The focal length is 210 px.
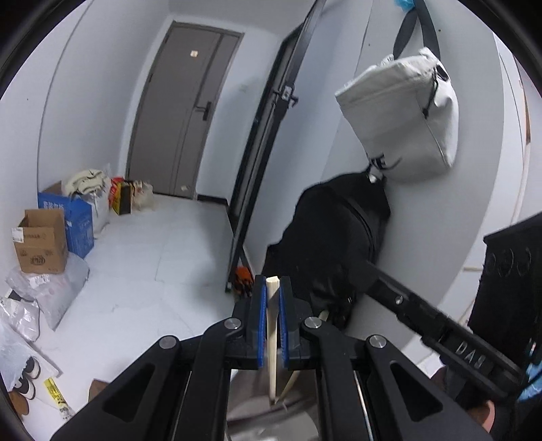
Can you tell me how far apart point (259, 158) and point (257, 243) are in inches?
20.27

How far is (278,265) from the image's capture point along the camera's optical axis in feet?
1.663

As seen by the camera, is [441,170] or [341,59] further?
[341,59]

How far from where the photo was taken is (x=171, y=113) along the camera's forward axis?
169.1cm

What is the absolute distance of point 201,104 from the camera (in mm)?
1740

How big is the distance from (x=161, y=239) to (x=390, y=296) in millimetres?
1405

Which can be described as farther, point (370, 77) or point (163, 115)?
point (163, 115)

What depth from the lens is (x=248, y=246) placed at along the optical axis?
1300 millimetres

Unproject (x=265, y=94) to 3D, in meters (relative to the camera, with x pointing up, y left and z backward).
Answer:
(1.297, 0.043, -1.674)

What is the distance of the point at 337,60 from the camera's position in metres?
0.616

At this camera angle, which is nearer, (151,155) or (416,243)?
(416,243)

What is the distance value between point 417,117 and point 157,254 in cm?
129.2

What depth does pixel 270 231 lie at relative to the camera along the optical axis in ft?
3.385

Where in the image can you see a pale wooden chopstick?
(272, 319)

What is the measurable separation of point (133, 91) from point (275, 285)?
232.7 cm

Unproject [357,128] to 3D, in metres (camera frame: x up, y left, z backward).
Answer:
(0.162, -0.137, -0.281)

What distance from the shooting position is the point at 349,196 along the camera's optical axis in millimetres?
371

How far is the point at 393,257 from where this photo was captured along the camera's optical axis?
14.69 inches
